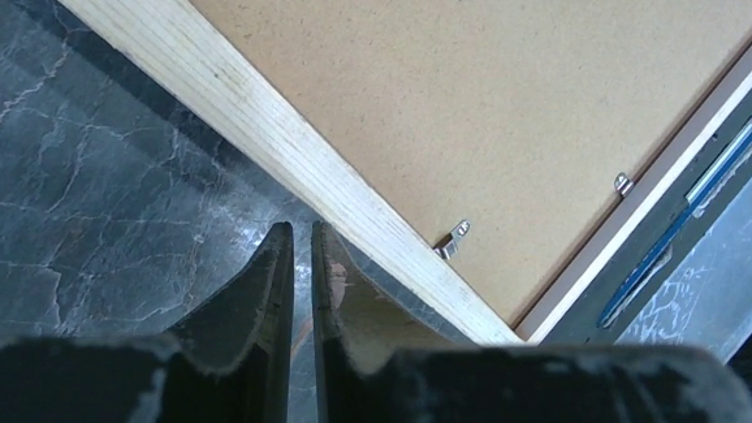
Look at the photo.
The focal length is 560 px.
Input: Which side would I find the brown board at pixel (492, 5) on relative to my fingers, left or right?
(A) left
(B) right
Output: B
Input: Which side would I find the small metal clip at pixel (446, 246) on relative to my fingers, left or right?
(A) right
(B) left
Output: A
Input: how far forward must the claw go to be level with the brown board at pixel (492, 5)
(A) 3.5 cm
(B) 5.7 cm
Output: B
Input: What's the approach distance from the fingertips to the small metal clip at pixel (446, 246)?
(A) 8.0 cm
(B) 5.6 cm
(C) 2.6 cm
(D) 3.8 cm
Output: C
